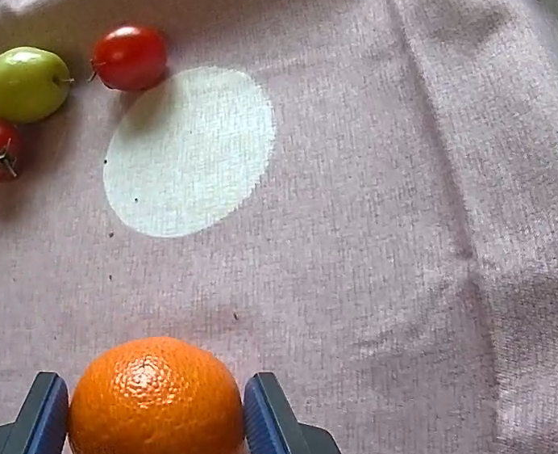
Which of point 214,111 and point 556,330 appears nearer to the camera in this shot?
point 556,330

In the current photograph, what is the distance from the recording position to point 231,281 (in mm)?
150

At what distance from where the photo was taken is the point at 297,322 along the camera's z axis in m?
0.14

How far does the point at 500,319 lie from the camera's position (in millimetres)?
110

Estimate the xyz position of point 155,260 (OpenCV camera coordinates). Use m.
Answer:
(-0.041, 0.011, 0.161)

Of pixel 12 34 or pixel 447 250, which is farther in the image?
pixel 12 34

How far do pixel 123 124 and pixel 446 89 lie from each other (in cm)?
12.2

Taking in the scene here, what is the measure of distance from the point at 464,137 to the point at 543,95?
0.084 feet

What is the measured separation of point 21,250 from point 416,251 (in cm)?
14.5

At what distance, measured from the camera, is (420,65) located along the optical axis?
0.459ft

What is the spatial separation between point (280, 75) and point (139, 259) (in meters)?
0.08

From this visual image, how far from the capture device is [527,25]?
0.12m

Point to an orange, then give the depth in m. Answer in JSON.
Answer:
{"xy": [155, 423], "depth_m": 0.098}

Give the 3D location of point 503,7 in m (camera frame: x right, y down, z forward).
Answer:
(0.069, -0.063, 0.126)

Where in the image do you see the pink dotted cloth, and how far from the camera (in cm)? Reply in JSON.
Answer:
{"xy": [360, 204], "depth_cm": 14.6}

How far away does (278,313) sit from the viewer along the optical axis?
0.467 ft

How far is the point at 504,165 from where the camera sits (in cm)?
11.8

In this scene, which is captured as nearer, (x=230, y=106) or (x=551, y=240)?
(x=551, y=240)

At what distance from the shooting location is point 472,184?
0.12 metres
